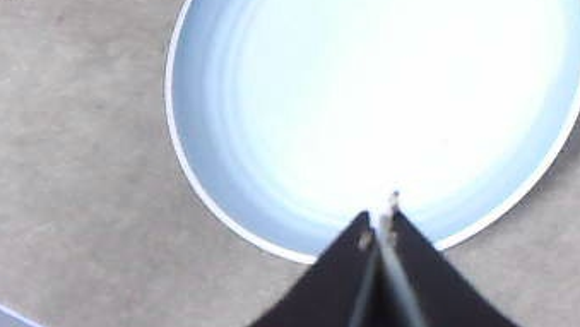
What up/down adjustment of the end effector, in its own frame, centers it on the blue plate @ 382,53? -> down by 1.9 inches
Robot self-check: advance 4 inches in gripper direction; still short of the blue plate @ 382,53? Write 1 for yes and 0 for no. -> 1
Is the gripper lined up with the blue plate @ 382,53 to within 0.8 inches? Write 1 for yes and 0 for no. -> 0
